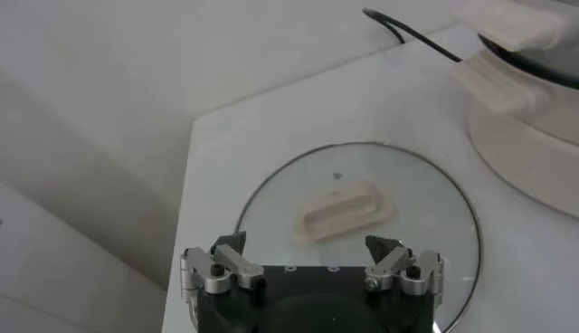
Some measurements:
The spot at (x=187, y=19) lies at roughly 47.8 centimeters from the camera.
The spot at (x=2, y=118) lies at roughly 52.5 centimeters from the camera.
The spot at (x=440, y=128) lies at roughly 40.1 centimeters from the camera.
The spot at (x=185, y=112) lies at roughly 58.4 centimeters from the camera.
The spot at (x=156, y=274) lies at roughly 92.2 centimeters from the camera.
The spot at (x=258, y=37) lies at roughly 51.7 centimeters from the camera.
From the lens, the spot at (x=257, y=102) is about 57.5 centimeters away.
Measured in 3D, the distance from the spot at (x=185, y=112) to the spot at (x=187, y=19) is 17.2 centimeters.
